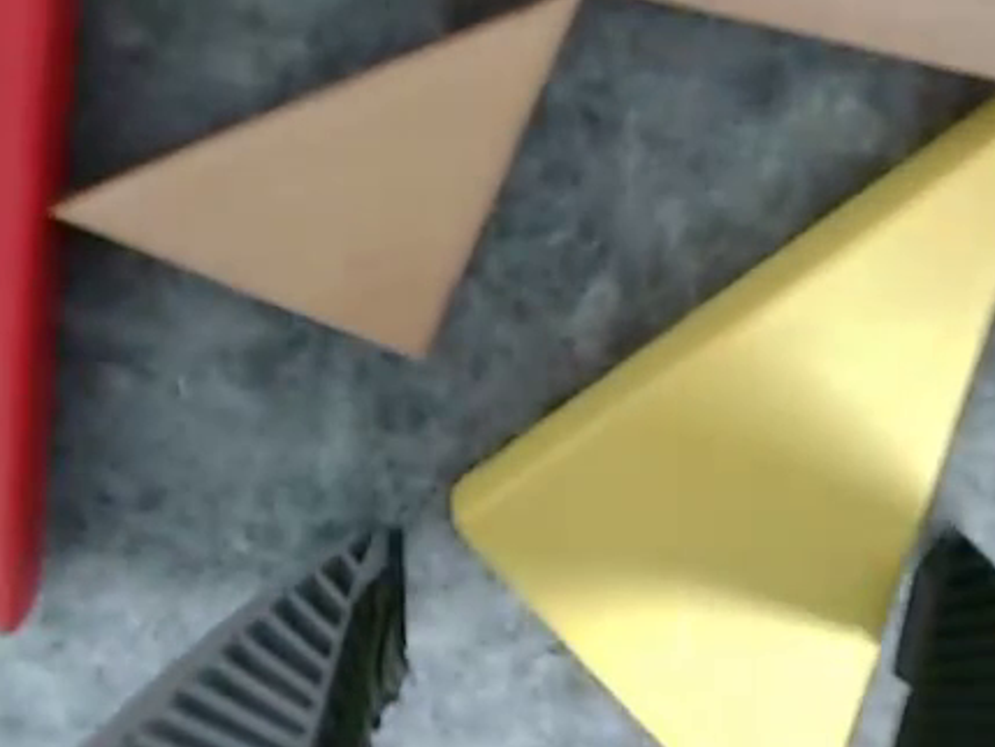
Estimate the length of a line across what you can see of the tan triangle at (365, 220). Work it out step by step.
True size ≈ 2.6 cm
Opposite edges: (312, 94), (422, 353)
Size in pixels = sqrt((422 - 312)^2 + (353 - 94)^2) = 281 px
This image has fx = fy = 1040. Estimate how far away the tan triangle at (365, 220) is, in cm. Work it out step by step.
Depth = focal length * true size / size in pixels = 1040 * 2.6 / 281 = 9.6 cm
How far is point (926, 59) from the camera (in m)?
0.096
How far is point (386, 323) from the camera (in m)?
0.103
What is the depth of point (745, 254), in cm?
11.2
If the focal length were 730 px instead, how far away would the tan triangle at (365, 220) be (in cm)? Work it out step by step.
Depth = focal length * true size / size in pixels = 730 * 2.6 / 281 = 6.8 cm
